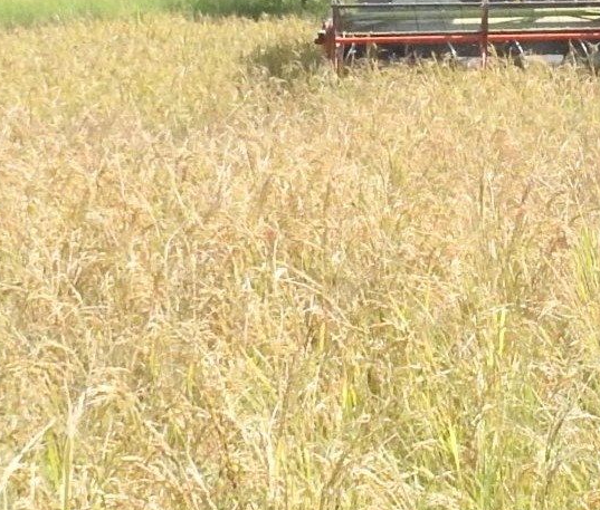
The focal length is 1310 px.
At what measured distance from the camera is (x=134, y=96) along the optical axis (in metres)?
9.74

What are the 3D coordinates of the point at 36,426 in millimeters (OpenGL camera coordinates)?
(-605, -396, -2971)

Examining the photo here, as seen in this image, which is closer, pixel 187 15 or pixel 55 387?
pixel 55 387

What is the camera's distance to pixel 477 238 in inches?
172

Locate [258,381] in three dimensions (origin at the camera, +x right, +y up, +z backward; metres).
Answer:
(-0.10, -0.32, -3.31)

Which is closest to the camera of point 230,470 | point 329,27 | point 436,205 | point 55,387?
point 230,470

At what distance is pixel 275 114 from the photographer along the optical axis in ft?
24.9

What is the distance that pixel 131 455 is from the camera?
2637 millimetres

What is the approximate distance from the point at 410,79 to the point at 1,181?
3744 mm

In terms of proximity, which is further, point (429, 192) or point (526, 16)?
point (526, 16)

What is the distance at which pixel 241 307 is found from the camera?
12.6 feet

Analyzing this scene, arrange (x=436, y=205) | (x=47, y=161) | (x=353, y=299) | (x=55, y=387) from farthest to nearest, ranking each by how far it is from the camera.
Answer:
(x=47, y=161), (x=436, y=205), (x=353, y=299), (x=55, y=387)

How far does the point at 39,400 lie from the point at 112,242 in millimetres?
1587

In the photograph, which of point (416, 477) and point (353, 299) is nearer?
point (416, 477)

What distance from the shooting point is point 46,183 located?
5.35 m

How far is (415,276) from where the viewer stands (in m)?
3.82

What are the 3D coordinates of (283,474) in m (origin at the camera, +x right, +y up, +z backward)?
(-0.03, -0.43, -2.56)

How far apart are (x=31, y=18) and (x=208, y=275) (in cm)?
1404

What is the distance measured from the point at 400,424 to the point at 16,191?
8.14ft

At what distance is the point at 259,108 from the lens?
26.6 ft

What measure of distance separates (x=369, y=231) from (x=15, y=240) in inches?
48.4

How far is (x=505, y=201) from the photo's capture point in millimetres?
4925

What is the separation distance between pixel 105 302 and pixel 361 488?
1861mm
